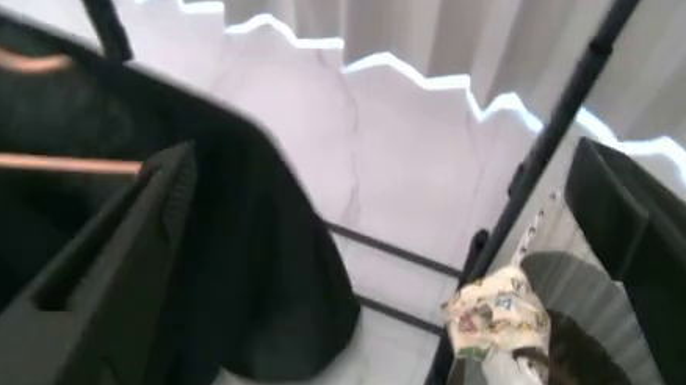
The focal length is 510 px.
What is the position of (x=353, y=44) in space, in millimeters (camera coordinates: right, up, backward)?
(28, 412, -1391)

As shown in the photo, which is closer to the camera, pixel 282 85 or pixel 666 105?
pixel 666 105

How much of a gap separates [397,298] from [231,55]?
852 millimetres

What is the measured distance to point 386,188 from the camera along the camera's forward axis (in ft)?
4.123

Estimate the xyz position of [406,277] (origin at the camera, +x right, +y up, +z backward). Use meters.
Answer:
(0.141, -0.188, -1.136)

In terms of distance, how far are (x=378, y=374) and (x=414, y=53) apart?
0.822 m

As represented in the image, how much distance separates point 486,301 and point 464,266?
534 millimetres

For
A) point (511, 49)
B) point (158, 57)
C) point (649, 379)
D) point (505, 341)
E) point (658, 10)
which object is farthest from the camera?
point (158, 57)

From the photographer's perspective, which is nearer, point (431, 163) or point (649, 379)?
point (649, 379)

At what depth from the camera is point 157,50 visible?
1.474 metres

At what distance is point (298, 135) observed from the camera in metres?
1.335

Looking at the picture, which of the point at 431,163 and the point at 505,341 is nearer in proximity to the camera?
the point at 505,341

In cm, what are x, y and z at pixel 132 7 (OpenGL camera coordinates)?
(-66.5, 58.7, -156.7)

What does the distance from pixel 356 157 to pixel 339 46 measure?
0.372m

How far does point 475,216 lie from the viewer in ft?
4.009

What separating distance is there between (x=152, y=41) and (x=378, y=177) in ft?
2.647

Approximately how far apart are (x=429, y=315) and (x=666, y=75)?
0.747 metres

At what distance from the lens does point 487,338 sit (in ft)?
2.122

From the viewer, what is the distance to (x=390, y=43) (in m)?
1.380

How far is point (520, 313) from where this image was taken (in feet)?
1.964

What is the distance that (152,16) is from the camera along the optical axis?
154.3cm

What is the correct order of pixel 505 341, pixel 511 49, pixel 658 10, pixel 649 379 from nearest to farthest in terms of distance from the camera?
pixel 505 341 → pixel 649 379 → pixel 658 10 → pixel 511 49

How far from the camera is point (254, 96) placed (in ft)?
4.585
